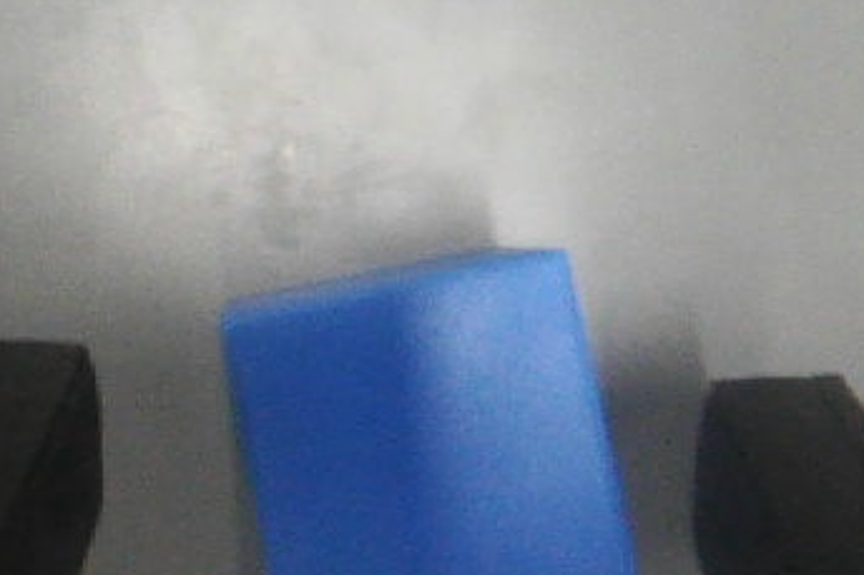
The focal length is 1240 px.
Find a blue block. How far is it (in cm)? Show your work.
Pixel: (420, 400)
Edge pixels: (256, 497), (602, 423)
Span in the image = √((602 − 256)² + (497 − 423)²) = 354 px
Real span ≈ 3.5 cm
Depth = focal length × real span / span in the image = 1240 × 3.5 / 354 = 12.3 cm
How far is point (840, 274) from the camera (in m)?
0.158
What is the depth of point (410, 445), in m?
0.123
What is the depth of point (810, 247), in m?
0.158
